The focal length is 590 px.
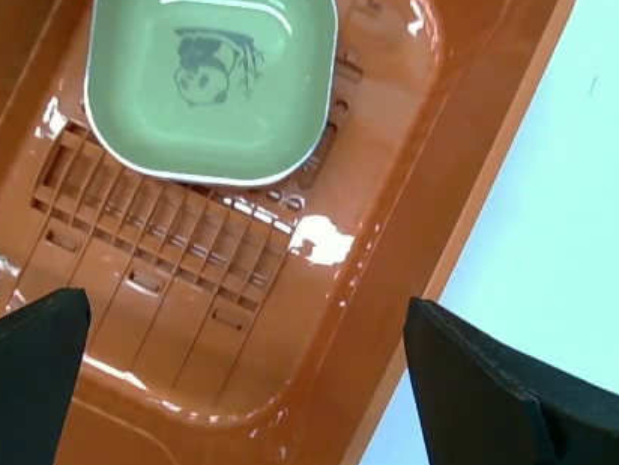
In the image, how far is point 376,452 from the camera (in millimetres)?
440

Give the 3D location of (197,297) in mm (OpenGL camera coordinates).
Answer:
(-78, -45, -407)

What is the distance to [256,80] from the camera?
0.384 meters

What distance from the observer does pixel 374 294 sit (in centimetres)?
34.3

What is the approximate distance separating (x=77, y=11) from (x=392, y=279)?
27.3 cm

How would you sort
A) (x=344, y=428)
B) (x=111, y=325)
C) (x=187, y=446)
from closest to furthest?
(x=344, y=428) → (x=187, y=446) → (x=111, y=325)

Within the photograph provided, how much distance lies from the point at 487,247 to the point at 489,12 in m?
0.171

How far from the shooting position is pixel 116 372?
15.66 inches

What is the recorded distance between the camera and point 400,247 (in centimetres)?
33.7

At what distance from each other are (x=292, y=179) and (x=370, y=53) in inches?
4.11

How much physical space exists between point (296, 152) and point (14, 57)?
0.180 metres

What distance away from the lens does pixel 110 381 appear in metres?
0.394

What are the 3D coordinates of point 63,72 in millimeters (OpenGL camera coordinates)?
(-170, 110, -396)

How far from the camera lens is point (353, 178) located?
0.420 meters

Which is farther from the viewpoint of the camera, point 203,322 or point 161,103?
point 203,322

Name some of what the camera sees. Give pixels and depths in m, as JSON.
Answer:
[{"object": "orange bin", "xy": [492, 175], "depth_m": 0.279}]

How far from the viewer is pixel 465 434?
0.104m

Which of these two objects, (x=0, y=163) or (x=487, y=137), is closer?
(x=487, y=137)
